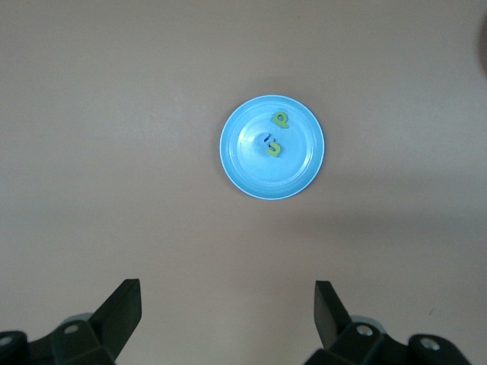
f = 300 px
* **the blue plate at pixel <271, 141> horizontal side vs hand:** Right
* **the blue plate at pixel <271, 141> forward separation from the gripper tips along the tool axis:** 41.9 cm
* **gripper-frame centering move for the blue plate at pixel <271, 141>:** 5.9 cm right, then 11.3 cm up
